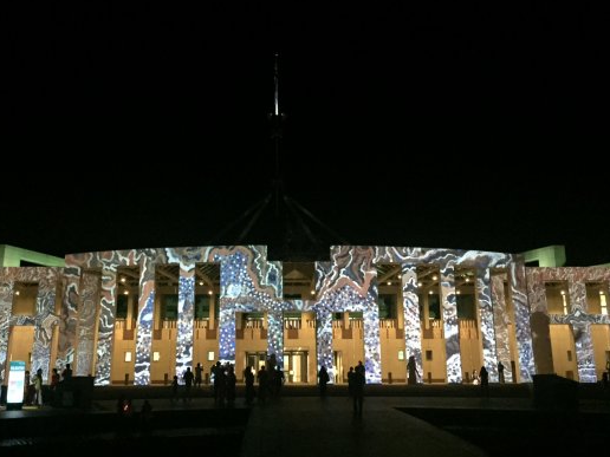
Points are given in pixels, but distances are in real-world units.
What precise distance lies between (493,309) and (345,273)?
30.5ft

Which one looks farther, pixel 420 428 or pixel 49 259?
pixel 49 259

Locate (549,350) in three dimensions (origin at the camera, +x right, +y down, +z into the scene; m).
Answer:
(13.75, 6.88, 31.29)

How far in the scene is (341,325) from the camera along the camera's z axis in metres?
33.8

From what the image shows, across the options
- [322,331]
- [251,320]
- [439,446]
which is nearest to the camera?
[439,446]

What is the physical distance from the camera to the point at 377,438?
417 inches

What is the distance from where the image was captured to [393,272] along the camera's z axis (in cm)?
3329

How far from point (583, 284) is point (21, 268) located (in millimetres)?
32867

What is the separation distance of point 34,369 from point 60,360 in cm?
206

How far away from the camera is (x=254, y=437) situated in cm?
1076

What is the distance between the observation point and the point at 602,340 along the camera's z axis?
36873 mm

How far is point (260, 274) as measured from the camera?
28.9m

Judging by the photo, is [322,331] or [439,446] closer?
[439,446]

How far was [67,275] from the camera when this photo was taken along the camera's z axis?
30417mm

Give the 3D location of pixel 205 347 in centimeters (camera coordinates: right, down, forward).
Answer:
(-616, 736, 3359)

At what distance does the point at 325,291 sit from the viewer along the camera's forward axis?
1136 inches

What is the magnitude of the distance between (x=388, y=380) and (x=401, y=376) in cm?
179

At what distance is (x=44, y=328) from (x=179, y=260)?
344 inches

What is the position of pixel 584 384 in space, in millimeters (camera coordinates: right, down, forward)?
(13390, 7490, 26601)

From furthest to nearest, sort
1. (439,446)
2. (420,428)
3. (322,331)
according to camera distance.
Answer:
1. (322,331)
2. (420,428)
3. (439,446)

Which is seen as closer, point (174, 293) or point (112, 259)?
point (112, 259)

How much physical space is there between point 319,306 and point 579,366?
1561cm

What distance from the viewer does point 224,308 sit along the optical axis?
93.5 feet
